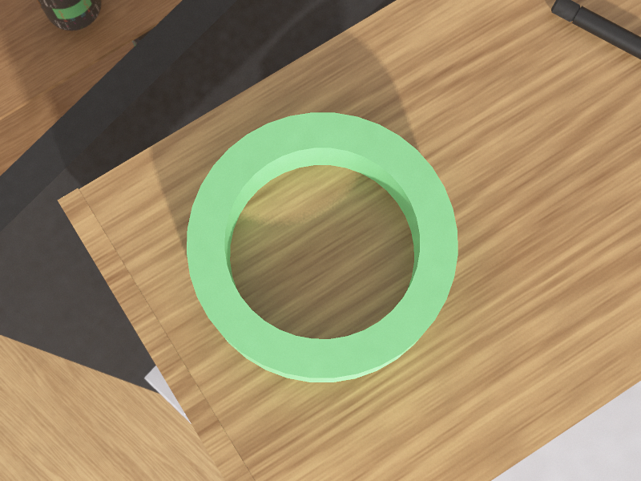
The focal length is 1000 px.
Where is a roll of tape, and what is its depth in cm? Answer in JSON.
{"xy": [342, 151], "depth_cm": 39.6}
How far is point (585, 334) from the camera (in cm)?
40.3
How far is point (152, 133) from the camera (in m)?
0.534
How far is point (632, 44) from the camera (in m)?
0.421
